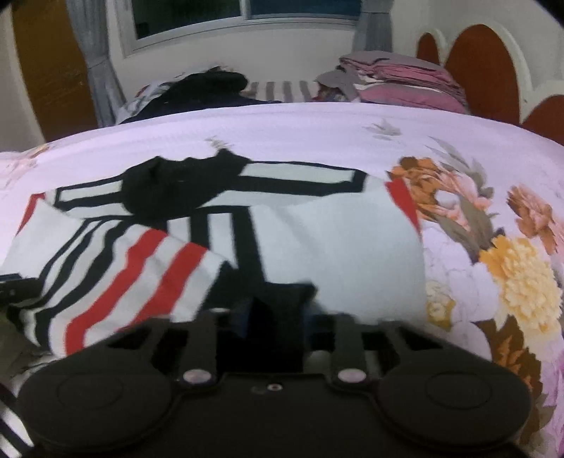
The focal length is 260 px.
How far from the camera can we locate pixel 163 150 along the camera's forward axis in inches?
12.88

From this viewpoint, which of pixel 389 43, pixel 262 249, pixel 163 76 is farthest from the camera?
pixel 163 76

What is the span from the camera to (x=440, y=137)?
1.029 feet

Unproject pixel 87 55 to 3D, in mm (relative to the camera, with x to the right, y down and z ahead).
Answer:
(-1320, -1284, 1128)

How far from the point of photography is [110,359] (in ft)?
0.181

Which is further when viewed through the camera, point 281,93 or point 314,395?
point 281,93

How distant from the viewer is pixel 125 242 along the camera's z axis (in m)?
0.185

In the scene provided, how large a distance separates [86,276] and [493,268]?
0.342m

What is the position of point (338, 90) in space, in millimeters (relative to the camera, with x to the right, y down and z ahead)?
(257, -598, 922)

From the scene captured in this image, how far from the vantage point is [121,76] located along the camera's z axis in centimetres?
141.2

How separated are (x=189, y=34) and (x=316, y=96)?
999mm

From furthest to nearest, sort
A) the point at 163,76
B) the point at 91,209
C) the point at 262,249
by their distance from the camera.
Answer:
the point at 163,76
the point at 91,209
the point at 262,249

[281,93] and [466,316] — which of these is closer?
[466,316]

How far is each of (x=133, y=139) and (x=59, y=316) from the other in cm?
32.9

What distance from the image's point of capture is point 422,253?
17.3 cm

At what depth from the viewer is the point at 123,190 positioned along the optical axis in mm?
269

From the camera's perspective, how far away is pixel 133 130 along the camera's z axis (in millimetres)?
395

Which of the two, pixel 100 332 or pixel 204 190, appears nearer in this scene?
pixel 100 332

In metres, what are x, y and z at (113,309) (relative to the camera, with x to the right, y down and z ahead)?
(-0.109, 0.048, 0.148)

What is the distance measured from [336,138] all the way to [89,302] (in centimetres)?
32.3

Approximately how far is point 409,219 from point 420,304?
7.5 centimetres

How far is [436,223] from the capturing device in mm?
210

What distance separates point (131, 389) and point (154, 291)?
0.124 m
